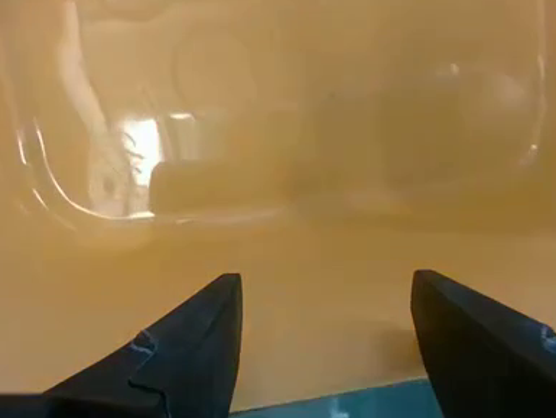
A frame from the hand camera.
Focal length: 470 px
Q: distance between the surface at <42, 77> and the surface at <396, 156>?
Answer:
The real-world distance between the surface at <42, 77> and the surface at <396, 156> is approximately 15.2 cm.
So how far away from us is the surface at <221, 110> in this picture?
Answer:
The surface at <221, 110> lies at roughly 20.0 cm from the camera.
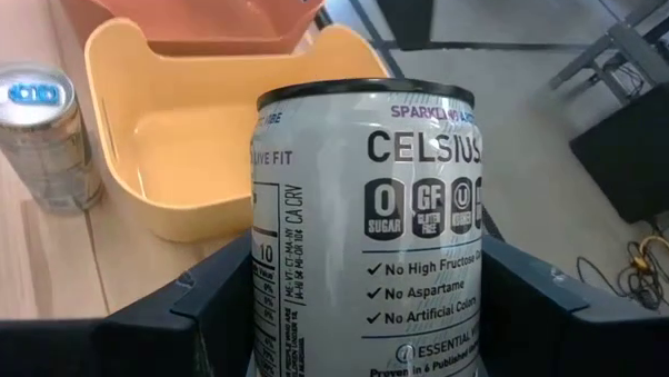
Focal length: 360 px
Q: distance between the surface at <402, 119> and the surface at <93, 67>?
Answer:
The real-world distance between the surface at <402, 119> and the surface at <93, 67> is approximately 29.1 cm.
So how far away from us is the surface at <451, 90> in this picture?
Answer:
The surface at <451, 90> lies at roughly 7.3 cm from the camera.
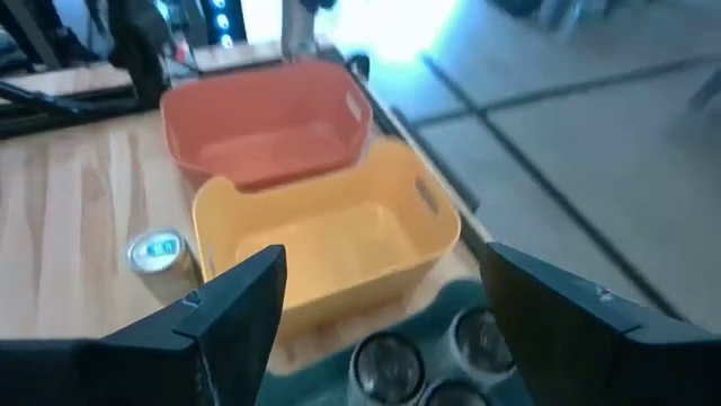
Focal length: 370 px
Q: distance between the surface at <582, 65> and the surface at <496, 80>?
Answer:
The real-world distance between the surface at <582, 65> and the surface at <496, 80> is approximately 75.3 cm.
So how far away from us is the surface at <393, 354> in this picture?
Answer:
The surface at <393, 354> lies at roughly 27.5 cm from the camera.
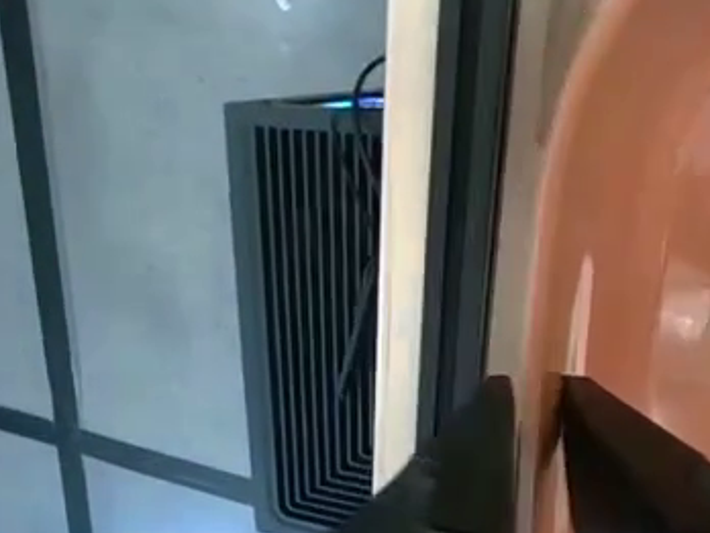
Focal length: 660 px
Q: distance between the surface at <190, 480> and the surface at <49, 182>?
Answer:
The real-world distance between the surface at <190, 480> and the surface at <49, 182> is approximately 69.4 cm.
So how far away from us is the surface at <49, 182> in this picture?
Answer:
The surface at <49, 182> lies at roughly 146.7 cm from the camera.
